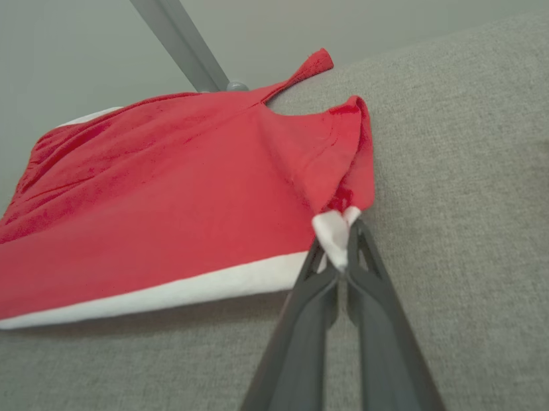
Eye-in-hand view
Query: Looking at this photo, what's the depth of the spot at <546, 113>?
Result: 6.0 inches
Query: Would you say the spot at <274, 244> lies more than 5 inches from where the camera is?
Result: yes
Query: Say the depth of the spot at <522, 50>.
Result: 7.6 inches
